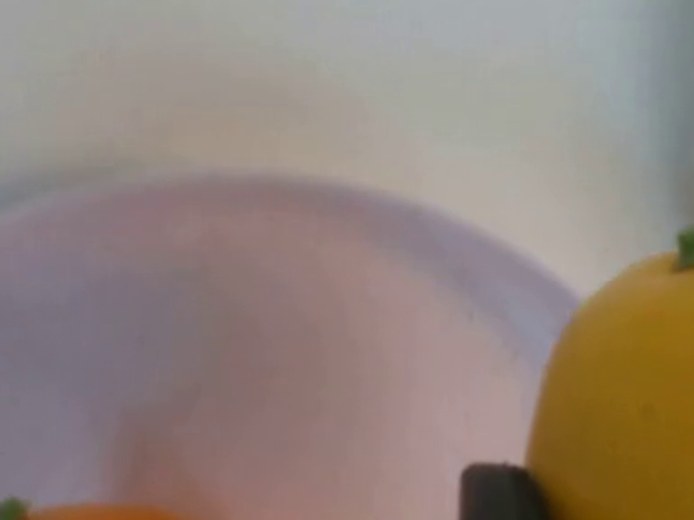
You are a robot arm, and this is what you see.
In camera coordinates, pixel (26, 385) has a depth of 8.8 inches.
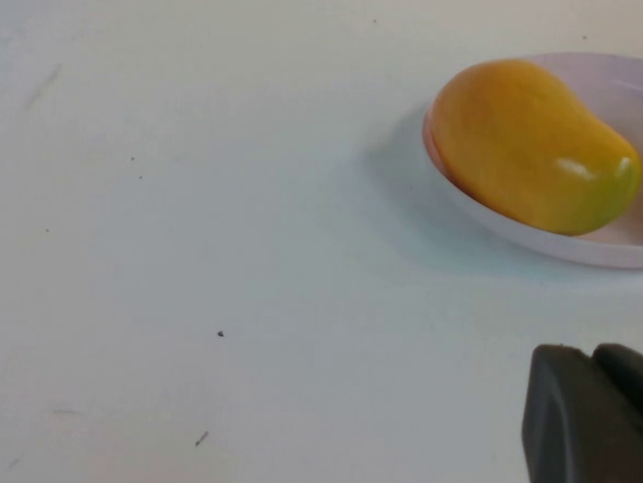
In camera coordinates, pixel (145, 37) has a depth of 20.3 inches.
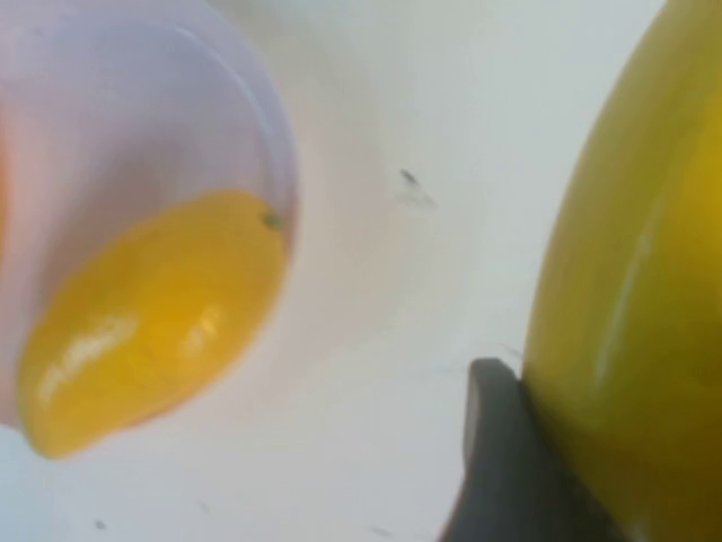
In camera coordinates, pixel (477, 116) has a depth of 10.6 inches.
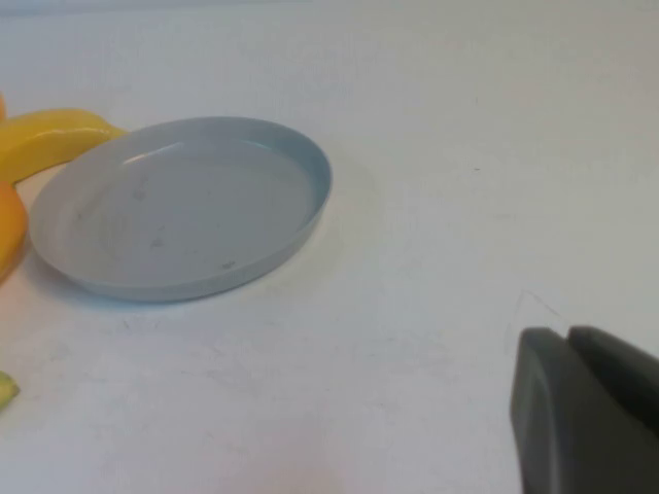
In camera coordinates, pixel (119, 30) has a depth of 28.6 inches.
